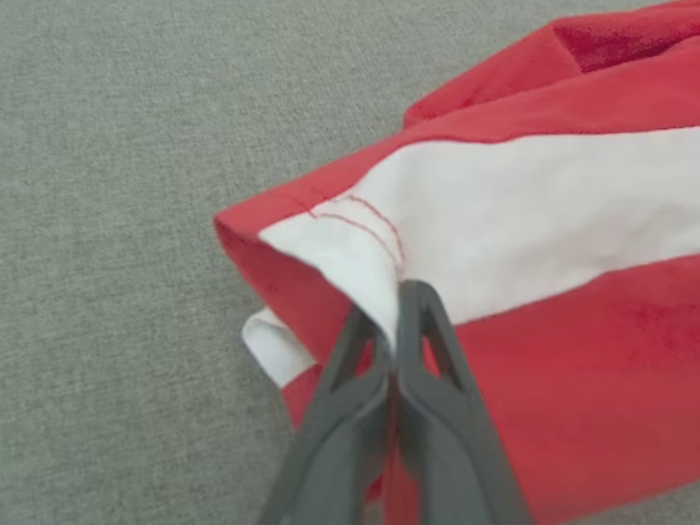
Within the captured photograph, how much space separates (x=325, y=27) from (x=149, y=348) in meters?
0.14

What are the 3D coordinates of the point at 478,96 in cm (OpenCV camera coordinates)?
(3.9, -5.1, 18.6)

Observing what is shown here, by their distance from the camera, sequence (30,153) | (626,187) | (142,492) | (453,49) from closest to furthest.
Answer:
1. (142,492)
2. (626,187)
3. (30,153)
4. (453,49)

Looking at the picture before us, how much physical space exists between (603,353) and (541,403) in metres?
0.02

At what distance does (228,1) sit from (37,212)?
122 millimetres

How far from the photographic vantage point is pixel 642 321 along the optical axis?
0.529 feet

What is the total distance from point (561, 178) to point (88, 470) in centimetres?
13.0

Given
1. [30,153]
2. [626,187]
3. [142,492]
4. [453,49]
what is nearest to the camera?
[142,492]

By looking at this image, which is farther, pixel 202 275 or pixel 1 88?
pixel 1 88

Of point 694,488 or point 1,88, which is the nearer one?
point 694,488

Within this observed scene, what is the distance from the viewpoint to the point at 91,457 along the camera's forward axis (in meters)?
0.14

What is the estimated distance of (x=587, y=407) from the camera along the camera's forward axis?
150 mm

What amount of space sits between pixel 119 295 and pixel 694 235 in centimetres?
15.4

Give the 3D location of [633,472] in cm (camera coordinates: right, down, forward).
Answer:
(6.8, 5.0, 14.5)

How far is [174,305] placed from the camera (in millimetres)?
159

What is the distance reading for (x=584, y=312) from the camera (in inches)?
6.19

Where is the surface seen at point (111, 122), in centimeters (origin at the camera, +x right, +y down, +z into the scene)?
(-7.6, -4.4, 19.5)

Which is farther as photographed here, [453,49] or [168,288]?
[453,49]

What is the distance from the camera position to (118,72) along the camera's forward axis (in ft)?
0.69

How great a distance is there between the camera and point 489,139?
0.504 feet

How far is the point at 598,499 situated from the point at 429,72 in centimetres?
15.3

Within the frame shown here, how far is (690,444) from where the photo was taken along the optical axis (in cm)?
15.0

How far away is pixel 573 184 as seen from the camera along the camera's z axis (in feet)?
0.50
